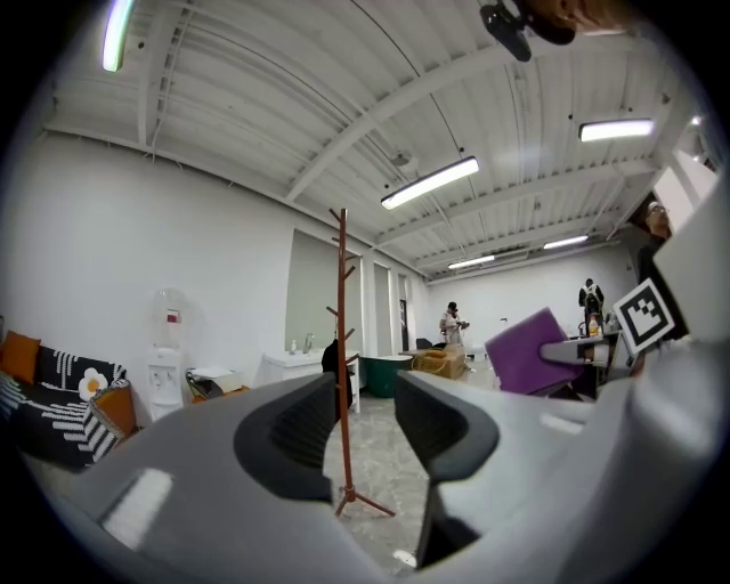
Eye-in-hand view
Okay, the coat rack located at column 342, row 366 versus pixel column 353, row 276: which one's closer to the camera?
The coat rack located at column 342, row 366
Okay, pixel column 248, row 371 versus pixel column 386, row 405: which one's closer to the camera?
Pixel column 248, row 371
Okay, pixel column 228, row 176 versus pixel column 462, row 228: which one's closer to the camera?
Pixel column 228, row 176
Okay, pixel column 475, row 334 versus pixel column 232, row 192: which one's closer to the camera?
Pixel column 232, row 192
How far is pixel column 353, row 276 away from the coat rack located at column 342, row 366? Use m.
2.42 m
